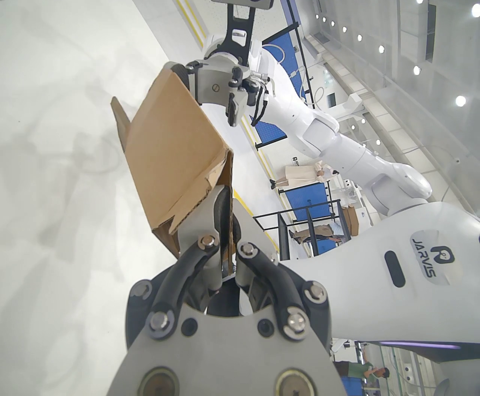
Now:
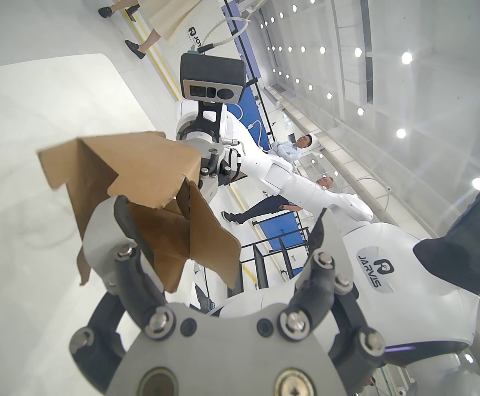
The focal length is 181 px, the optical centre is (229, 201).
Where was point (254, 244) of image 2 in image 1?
[278, 213]
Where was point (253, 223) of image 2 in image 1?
[279, 192]
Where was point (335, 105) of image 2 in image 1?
[387, 61]
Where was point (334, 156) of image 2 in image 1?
[379, 122]
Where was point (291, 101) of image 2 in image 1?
[334, 54]
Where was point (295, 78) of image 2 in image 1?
[342, 26]
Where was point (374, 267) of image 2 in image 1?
[430, 255]
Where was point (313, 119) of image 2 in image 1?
[359, 76]
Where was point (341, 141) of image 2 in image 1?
[390, 105]
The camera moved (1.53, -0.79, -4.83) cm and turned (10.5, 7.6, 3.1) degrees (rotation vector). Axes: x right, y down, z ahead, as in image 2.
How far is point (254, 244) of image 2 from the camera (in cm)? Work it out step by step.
In image 1: (278, 213)
Lens distortion: small
Corrected for the turn = (278, 213) rotated by (-10.5, -7.6, -3.1) degrees = (255, 244)
Parallax in x = 255 - 254 = 1 px, too small to triangulate
Depth by eye ≈ 226.8 cm
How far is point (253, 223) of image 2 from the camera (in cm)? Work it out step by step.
In image 1: (279, 192)
Lens distortion: small
Corrected for the turn = (279, 192) rotated by (-10.5, -7.6, -3.1) degrees = (254, 223)
Parallax in x = 254 - 253 = 1 px, too small to triangulate
Depth by eye ≈ 400.6 cm
